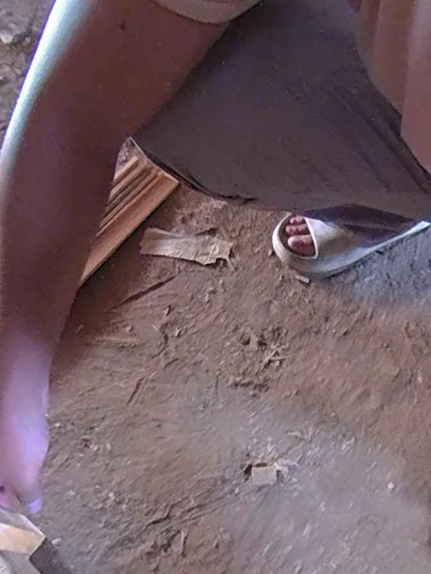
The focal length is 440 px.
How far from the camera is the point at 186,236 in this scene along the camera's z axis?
2.404 ft

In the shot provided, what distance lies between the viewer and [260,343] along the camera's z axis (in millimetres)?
621

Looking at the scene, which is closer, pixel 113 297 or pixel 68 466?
pixel 68 466

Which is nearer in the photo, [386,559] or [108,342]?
[386,559]

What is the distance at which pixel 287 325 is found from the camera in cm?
63.5

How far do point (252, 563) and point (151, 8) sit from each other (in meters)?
0.530

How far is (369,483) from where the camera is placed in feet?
1.667

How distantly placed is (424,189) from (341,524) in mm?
368

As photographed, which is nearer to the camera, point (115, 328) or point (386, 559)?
point (386, 559)

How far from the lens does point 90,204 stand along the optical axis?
1.286 ft

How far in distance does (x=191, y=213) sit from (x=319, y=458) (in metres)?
0.443

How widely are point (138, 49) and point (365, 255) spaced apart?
493 mm

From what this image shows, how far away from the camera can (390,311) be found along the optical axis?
0.636m

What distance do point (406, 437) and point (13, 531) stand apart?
44.0cm

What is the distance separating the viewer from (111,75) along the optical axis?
33.7cm

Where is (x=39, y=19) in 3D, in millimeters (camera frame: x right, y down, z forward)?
(-439, -668, 1100)

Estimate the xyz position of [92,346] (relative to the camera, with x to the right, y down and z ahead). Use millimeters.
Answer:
(-177, 85, 635)

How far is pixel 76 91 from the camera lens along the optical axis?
1.121 feet

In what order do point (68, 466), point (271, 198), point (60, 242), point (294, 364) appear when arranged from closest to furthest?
1. point (60, 242)
2. point (271, 198)
3. point (68, 466)
4. point (294, 364)

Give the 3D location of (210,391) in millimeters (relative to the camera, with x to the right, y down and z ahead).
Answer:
(-7, 139, 588)

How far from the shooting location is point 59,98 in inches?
13.50

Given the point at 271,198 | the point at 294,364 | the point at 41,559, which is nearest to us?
the point at 271,198

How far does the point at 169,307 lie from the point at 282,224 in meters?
0.222
